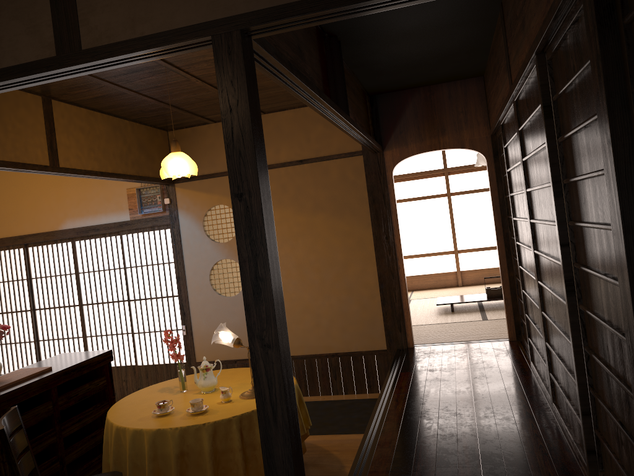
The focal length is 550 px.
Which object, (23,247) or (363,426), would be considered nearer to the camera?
(363,426)

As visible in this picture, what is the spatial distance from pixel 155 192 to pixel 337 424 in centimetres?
320

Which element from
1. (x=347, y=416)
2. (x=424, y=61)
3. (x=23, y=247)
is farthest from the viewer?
(x=23, y=247)

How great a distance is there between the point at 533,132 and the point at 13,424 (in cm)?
331

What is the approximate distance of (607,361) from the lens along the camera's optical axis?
2.21 meters

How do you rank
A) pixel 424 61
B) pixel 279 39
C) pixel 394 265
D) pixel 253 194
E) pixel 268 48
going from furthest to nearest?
pixel 394 265 > pixel 424 61 > pixel 279 39 > pixel 268 48 > pixel 253 194

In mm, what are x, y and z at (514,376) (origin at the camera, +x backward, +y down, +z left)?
(-4227, 1188, -1524)

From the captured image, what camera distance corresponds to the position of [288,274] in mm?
5844

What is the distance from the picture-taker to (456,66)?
15.9 ft

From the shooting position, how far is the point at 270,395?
5.90 feet

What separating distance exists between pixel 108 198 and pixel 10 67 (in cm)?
453

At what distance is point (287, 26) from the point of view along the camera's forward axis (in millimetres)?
1840

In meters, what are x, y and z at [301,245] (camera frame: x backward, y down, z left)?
(-5.80, 0.25, 0.17)

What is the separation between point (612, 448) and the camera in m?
2.29

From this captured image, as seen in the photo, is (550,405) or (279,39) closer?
(279,39)

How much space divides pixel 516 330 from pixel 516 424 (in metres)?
2.12

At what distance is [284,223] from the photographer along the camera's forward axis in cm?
584

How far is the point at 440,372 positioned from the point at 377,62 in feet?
8.53

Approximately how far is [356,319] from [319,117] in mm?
2133

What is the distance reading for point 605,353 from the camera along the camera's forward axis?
87.4 inches

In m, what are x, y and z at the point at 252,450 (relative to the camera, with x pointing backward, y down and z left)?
(-3.36, 1.40, 0.39)

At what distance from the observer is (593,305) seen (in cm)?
232
